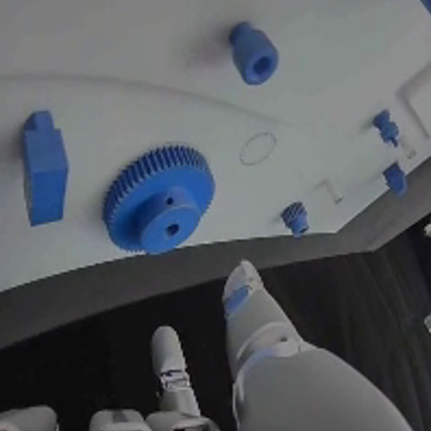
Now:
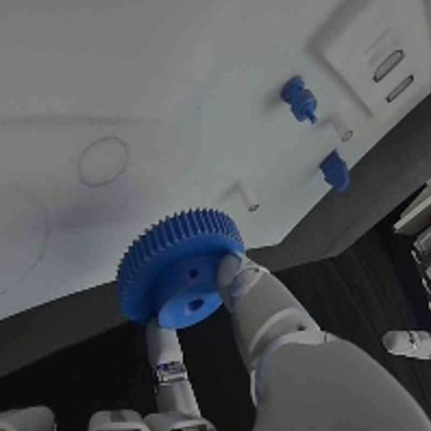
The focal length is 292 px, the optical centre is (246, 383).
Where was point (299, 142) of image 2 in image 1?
[370, 153]
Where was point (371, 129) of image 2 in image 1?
[427, 148]
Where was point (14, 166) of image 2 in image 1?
[209, 135]
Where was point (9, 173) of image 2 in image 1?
[204, 138]
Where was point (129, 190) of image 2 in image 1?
[262, 172]
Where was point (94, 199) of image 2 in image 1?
[240, 173]
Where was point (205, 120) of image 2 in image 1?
[324, 133]
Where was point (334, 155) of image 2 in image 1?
[395, 166]
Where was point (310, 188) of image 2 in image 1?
[371, 189]
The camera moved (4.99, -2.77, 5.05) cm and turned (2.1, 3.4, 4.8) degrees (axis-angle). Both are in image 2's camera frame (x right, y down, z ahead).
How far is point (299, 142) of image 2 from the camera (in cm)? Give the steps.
Same point in image 1: (370, 153)
Lens distortion: too large to triangulate
Depth by eye ≈ 17.6 cm
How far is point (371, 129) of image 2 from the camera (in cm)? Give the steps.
Same point in image 1: (427, 148)
Lens distortion: too large to triangulate
Depth by eye ≈ 20.3 cm
